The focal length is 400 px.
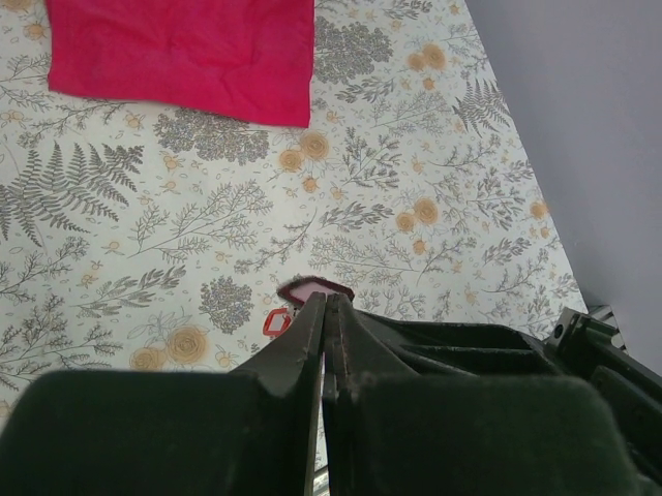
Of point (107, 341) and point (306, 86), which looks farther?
point (306, 86)

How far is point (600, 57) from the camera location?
587 millimetres

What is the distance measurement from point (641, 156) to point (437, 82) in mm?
319

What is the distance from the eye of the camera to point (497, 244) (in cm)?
61.3

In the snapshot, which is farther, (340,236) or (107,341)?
(340,236)

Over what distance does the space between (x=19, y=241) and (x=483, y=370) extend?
0.43 metres

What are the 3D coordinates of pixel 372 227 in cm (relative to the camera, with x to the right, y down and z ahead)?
(5.2, -3.4, 53.4)

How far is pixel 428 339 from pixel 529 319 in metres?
0.52

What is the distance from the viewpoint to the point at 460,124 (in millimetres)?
633

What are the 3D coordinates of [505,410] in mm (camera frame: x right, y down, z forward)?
(14, 13, 32)

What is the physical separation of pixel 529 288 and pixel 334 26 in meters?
0.49

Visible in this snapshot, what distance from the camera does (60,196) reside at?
40.1cm

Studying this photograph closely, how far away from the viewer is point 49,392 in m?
0.03

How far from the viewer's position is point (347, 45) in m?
0.58

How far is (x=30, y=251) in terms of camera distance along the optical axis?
1.256 ft

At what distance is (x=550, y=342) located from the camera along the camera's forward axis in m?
0.16

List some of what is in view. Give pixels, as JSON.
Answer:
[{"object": "red key tag", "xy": [310, 287]}, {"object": "smaller red tag", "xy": [274, 321]}]

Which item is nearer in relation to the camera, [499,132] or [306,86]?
[306,86]
